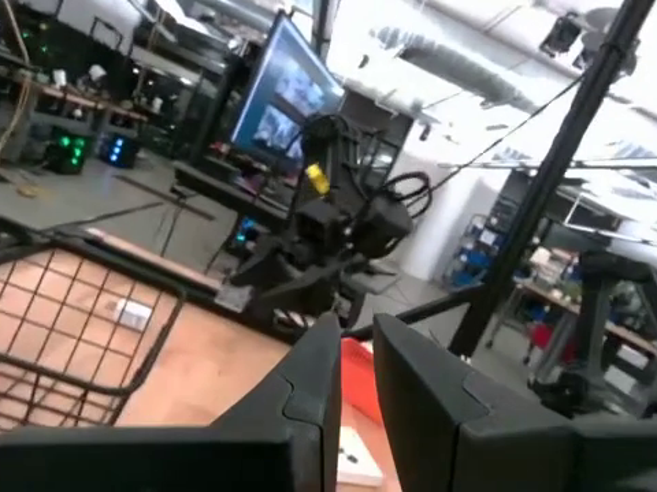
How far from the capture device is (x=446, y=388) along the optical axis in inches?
2.69

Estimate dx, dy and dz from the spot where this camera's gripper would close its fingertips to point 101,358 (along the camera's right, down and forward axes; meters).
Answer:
(-0.255, 0.104, 0.364)

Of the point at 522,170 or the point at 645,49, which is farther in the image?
the point at 522,170

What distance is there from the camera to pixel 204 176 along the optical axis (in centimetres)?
136.6

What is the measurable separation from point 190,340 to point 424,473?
1.916ft

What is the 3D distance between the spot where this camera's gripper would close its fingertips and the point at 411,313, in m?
0.70

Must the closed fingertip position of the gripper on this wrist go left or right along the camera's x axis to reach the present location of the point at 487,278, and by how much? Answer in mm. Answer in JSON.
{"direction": "right", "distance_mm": 269}

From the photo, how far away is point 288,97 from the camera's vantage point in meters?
1.47

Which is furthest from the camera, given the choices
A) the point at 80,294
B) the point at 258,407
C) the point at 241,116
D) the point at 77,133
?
the point at 77,133

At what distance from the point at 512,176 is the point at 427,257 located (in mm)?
1237

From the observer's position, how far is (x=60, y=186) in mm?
3818

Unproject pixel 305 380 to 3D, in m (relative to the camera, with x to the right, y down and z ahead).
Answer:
(-0.004, 0.022, 0.071)

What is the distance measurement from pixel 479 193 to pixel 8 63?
14.747 ft

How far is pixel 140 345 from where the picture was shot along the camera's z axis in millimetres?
537

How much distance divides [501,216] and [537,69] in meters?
1.50

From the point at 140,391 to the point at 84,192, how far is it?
13.635ft

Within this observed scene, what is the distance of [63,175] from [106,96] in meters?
0.98

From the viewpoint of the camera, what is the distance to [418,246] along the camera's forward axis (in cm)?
499.7

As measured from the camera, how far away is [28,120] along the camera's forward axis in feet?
11.99

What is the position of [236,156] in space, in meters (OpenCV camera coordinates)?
(-0.289, -0.279, 1.377)

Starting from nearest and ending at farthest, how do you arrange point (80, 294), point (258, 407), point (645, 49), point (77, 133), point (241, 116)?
1. point (258, 407)
2. point (80, 294)
3. point (241, 116)
4. point (645, 49)
5. point (77, 133)

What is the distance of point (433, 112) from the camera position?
4.86 metres

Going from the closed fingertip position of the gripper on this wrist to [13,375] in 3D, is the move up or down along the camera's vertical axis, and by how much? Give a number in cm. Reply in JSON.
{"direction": "down", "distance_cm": 9.8}

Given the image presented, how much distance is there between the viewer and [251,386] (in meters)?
0.57

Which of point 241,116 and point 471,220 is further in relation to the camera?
point 471,220

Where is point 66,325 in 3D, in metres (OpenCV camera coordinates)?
(-0.306, 0.093, 0.502)
